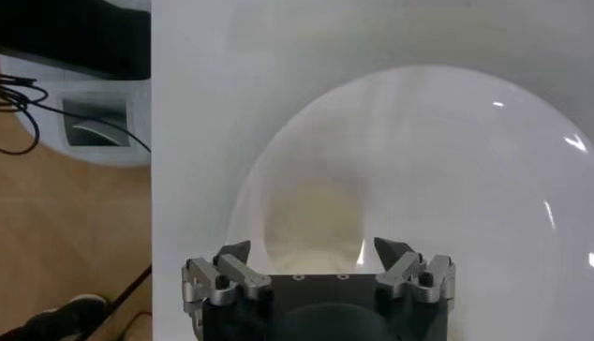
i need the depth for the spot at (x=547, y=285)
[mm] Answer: 244 mm
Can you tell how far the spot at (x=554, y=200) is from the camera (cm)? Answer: 23.9 cm
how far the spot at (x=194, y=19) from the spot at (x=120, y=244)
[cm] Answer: 97.0 cm
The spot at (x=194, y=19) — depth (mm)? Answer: 270 mm
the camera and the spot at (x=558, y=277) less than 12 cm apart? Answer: No
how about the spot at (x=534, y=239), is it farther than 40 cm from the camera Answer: No
